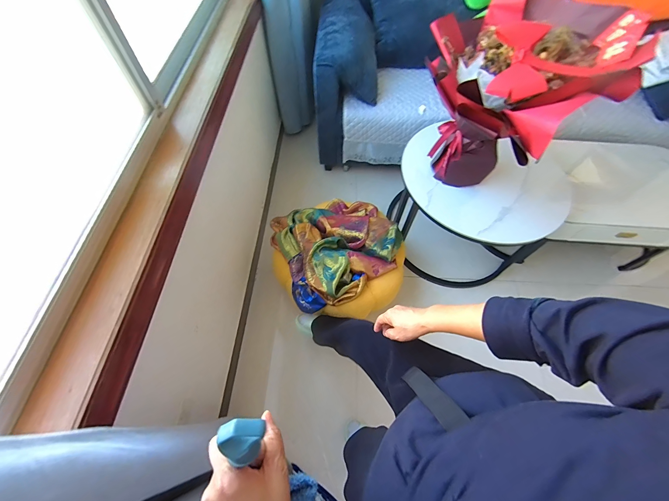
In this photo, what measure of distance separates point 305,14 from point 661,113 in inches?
79.53

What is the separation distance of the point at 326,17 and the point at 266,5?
303mm

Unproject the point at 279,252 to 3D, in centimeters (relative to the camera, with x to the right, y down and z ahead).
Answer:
(-23.3, 1.0, 122.8)

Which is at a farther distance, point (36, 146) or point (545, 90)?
point (545, 90)

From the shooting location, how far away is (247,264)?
142.9 cm

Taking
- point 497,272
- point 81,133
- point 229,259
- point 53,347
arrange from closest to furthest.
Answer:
point 53,347 → point 81,133 → point 229,259 → point 497,272

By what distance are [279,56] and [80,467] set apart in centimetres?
193.9

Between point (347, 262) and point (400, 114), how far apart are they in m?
0.876

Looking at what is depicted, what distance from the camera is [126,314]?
1.886ft

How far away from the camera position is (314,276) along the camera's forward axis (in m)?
1.109

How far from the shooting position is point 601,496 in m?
0.164

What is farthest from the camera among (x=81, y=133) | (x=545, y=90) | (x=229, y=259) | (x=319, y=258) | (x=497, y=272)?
(x=497, y=272)

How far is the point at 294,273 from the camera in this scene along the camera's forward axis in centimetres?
115.4

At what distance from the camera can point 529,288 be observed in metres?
1.541

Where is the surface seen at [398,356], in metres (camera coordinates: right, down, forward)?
(0.131, 0.217, 0.596)

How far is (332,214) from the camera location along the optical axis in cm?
131.0

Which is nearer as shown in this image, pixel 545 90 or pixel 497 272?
pixel 545 90

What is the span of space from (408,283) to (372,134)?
82.1 centimetres

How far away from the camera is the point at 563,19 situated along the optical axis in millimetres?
966

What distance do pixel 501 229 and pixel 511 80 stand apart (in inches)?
22.92

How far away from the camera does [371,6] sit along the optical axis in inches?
65.76

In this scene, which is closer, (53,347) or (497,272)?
(53,347)

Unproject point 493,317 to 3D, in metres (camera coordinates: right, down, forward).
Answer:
(0.211, 0.089, 0.385)
